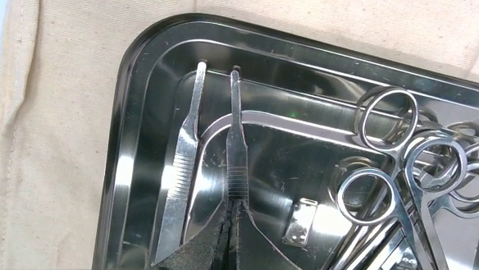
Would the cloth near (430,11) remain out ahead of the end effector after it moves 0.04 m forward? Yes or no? yes
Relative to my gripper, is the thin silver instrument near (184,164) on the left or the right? Left, no doubt.
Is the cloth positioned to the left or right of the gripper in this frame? Confirmed: right.
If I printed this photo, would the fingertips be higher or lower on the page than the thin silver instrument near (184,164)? In the photo, the fingertips appear lower than the thin silver instrument near (184,164).
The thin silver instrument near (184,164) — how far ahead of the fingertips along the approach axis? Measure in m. 0.015 m from the fingertips.
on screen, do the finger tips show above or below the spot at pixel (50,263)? In the frame, the finger tips are above the spot at pixel (50,263).
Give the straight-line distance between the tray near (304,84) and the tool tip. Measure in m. 0.062 m away.
